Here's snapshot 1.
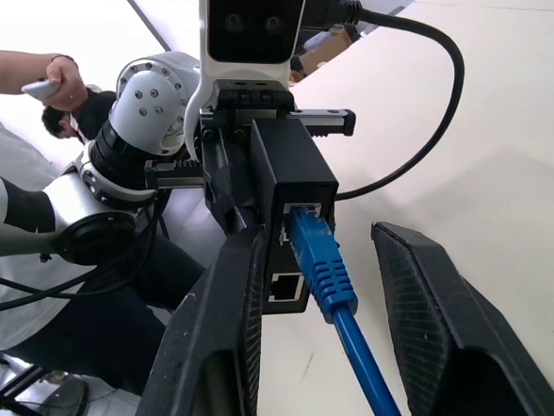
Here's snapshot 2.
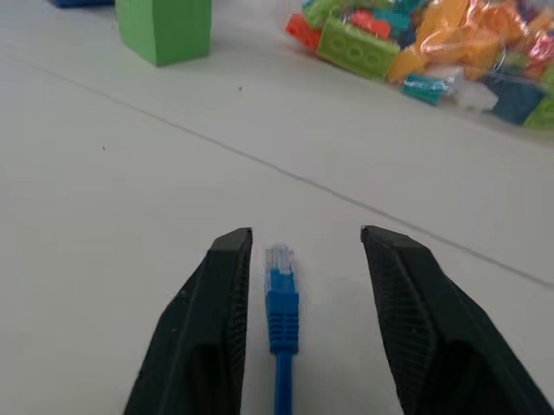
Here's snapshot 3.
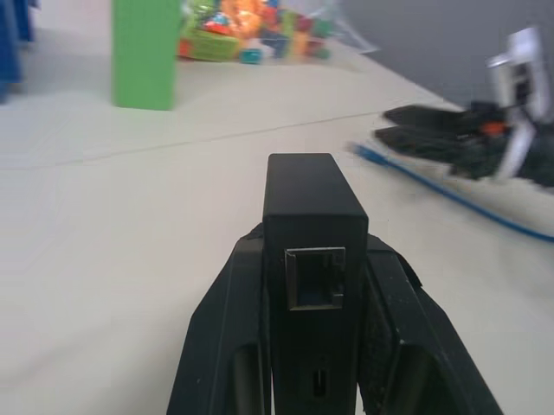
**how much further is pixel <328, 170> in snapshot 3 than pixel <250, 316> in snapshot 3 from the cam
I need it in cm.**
Approximately 2.9 cm.

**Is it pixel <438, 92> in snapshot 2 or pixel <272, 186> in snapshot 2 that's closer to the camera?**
Looks like pixel <272, 186> in snapshot 2.

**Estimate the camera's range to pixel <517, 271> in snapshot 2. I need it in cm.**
Approximately 16.3 cm.

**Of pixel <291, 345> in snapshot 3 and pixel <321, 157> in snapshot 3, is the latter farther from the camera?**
Yes.

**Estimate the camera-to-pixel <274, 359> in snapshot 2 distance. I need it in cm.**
I'd say 10.4 cm.

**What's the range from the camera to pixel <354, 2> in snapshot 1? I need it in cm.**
I'd estimate 17.0 cm.

